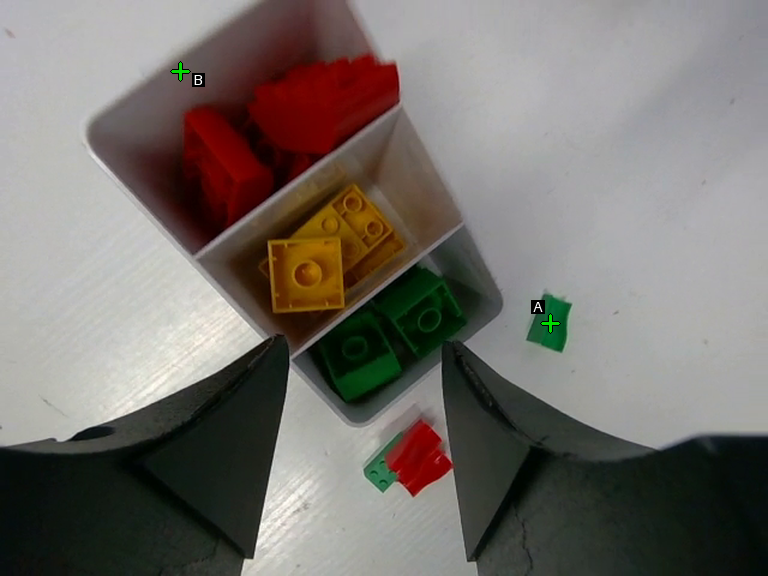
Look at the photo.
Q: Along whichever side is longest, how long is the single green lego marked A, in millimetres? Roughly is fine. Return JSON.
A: {"value_mm": 31}
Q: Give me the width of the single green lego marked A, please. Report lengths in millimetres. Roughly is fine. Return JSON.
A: {"value_mm": 20}
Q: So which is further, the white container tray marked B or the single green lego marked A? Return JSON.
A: {"value": "single green lego"}
